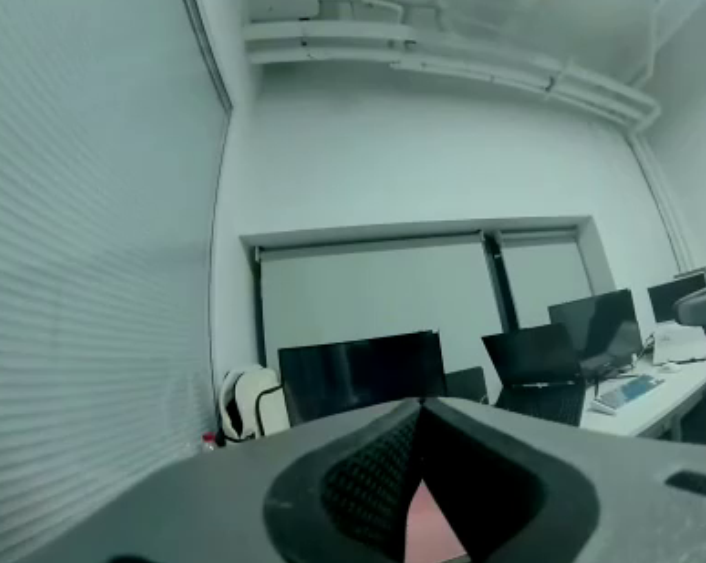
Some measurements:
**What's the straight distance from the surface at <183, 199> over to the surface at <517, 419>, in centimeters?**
106.6 cm or so.

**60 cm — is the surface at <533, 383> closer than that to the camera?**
no

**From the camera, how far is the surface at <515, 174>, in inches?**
The depth is 58.9 in.

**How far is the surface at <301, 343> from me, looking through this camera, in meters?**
It's 1.401 m away.

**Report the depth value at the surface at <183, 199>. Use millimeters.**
About 875 mm from the camera.

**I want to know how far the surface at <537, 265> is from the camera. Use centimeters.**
Estimated at 154.9 cm.

